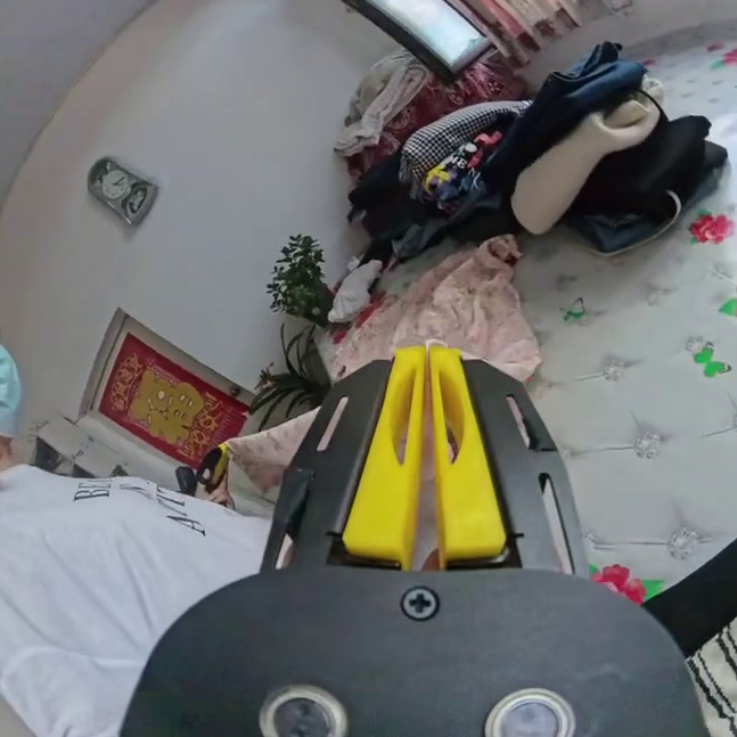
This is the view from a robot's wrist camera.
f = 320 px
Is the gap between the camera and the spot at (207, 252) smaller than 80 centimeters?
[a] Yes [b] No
b
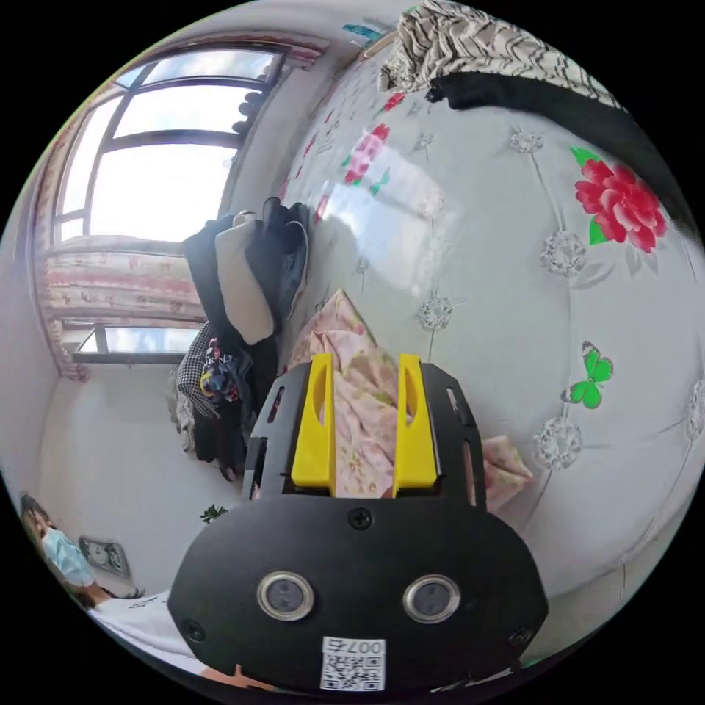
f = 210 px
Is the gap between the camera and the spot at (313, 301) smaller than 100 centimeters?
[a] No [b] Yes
b
